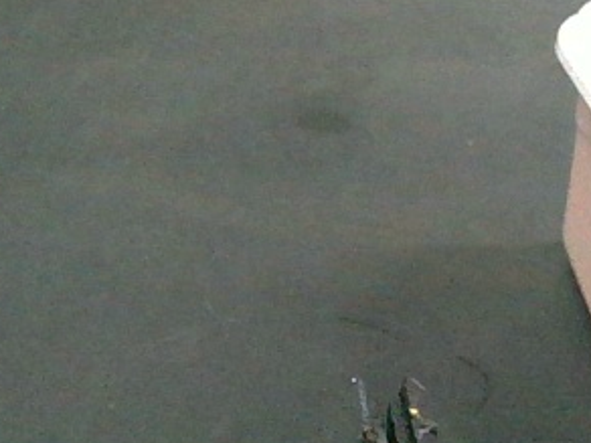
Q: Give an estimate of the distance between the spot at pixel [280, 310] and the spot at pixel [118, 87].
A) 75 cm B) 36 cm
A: B)
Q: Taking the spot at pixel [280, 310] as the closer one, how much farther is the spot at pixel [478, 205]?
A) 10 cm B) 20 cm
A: A)
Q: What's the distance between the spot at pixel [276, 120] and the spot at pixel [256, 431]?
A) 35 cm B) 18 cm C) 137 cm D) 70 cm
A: A)
